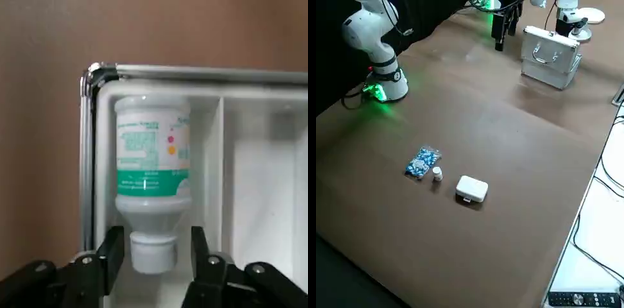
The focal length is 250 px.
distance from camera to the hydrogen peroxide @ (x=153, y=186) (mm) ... 134
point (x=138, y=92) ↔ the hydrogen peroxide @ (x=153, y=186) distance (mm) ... 52
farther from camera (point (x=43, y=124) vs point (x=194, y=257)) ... point (x=43, y=124)
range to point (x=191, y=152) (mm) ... 166
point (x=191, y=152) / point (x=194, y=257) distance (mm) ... 69
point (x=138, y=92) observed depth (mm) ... 139
